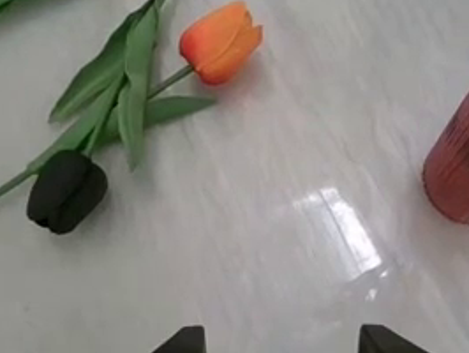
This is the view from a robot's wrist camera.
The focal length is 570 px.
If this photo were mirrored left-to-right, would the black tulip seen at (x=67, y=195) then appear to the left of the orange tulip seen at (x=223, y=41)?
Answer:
no
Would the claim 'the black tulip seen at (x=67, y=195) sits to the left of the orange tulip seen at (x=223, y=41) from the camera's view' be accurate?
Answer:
yes
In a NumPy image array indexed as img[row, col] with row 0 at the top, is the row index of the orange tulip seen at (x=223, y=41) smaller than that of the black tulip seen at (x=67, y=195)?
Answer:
yes
